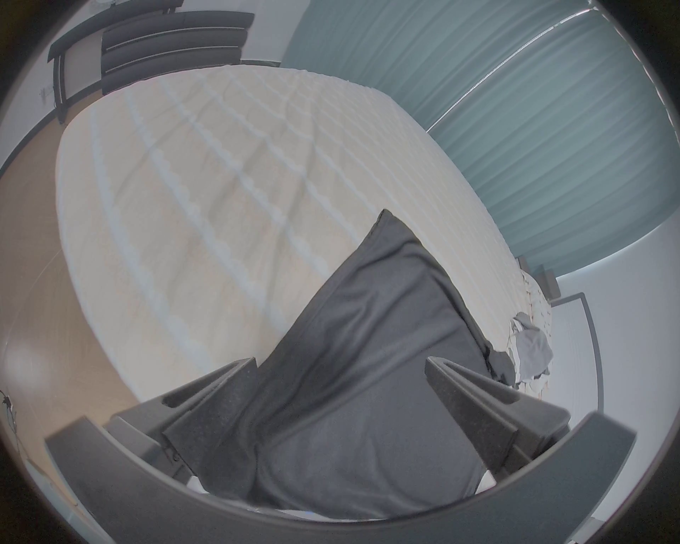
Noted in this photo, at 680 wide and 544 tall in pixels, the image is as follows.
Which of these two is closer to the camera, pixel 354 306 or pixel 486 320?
pixel 354 306

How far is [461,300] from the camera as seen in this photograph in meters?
0.32

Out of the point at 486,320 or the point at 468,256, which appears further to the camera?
the point at 468,256

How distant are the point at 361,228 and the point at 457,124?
57.72 inches

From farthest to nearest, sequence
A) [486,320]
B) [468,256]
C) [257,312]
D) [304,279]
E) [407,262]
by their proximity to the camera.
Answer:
[468,256], [486,320], [407,262], [304,279], [257,312]

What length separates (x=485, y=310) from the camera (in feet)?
1.36

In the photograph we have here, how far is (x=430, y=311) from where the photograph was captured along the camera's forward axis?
0.27 metres

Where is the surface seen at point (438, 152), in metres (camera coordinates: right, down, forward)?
(0.526, -0.633, 0.796)

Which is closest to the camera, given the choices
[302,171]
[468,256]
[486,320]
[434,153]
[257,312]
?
[257,312]

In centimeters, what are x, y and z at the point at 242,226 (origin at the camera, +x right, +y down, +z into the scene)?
(-10.4, -4.8, 17.9)

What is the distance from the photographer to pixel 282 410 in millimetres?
137

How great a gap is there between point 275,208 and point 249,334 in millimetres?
143

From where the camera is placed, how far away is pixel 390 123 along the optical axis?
56.5 centimetres

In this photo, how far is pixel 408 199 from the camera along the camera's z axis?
0.37 meters

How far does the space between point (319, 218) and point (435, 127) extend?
1.51 meters

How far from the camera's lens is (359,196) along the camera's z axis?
0.29 metres

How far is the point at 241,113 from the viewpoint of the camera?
0.741 feet

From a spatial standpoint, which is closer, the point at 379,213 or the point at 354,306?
the point at 354,306

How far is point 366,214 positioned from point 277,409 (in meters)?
0.28

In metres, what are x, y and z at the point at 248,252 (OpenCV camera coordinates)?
(-0.093, -0.019, 0.175)

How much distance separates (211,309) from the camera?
0.14 m

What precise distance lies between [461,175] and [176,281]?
127.7 centimetres

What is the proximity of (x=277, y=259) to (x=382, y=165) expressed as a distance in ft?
1.10
